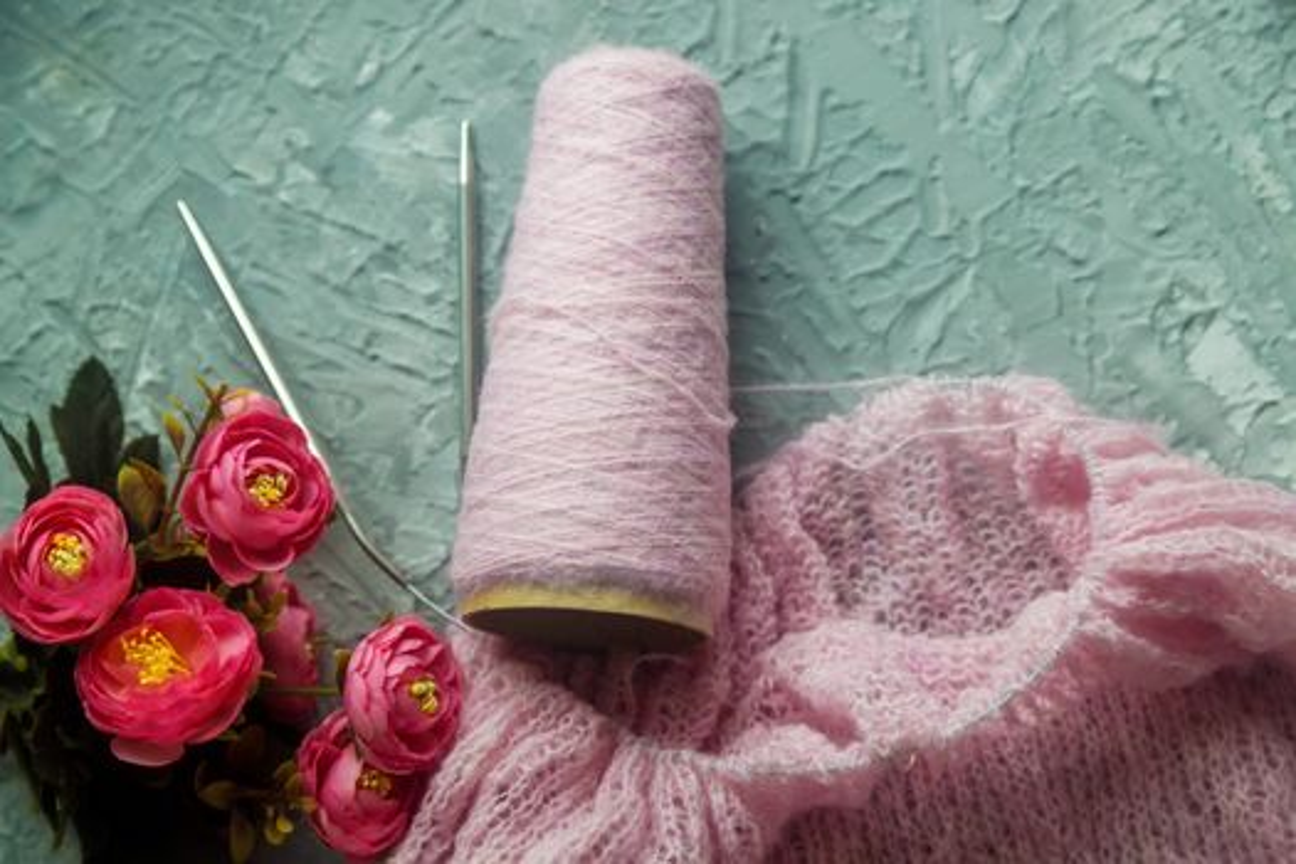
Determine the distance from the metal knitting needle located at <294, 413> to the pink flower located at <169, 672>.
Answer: Estimated: 11.5 centimeters.
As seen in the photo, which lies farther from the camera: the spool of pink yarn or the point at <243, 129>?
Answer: The point at <243, 129> is the more distant one.
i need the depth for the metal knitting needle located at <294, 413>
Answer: Its depth is about 66.3 centimeters.
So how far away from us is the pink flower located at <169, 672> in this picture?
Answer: Close to 57.8 centimeters.
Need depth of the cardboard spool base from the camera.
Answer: Depth: 59.1 centimeters.
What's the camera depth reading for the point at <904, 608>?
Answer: About 63.5 centimeters.
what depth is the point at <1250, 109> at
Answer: The camera is 68.3 centimeters from the point at <1250, 109>.
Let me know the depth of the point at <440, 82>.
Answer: Around 70.6 centimeters.
